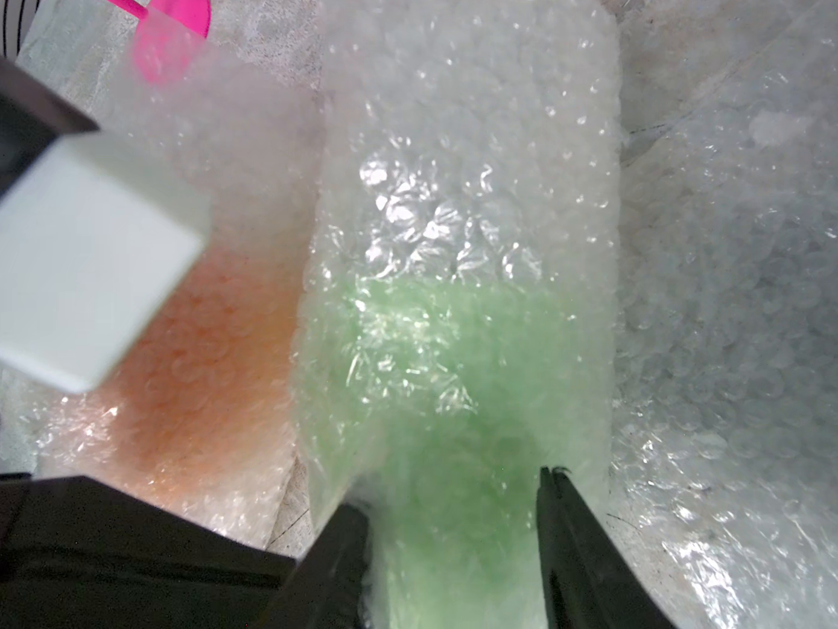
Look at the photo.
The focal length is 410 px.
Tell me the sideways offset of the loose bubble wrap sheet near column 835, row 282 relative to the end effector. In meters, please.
Around 0.13 meters to the right.
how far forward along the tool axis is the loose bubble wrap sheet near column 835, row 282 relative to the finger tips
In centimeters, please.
6 centimeters along the approach axis.
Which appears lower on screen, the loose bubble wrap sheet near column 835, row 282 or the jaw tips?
The jaw tips are lower in the frame.
